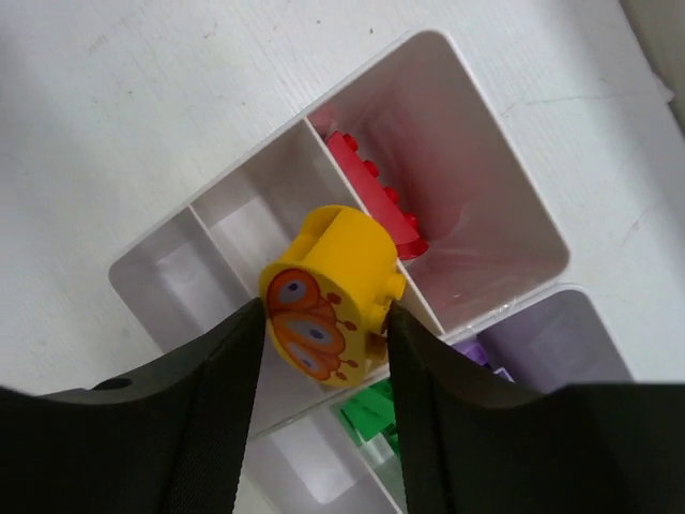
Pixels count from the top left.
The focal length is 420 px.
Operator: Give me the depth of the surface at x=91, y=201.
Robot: Approximately 236 mm
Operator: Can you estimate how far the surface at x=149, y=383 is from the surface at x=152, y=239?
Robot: Approximately 111 mm
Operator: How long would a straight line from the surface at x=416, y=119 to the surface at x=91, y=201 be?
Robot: Approximately 187 mm
